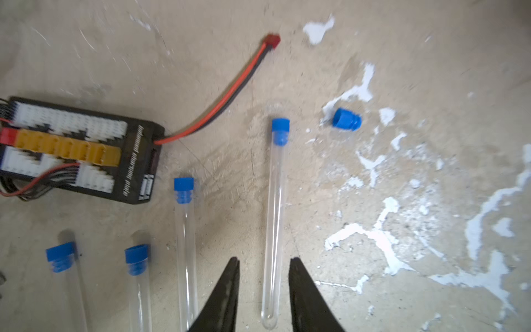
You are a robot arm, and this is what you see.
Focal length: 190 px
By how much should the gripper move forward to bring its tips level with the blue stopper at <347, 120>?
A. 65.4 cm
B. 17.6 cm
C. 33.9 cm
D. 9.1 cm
D.
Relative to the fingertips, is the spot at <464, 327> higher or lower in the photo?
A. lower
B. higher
A.
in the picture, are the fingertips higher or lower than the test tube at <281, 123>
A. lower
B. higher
A.
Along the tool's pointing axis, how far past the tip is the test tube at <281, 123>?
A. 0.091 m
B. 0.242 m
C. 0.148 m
A.
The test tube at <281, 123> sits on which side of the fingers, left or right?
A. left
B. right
B.
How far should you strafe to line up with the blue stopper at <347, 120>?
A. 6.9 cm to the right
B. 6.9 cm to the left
A.
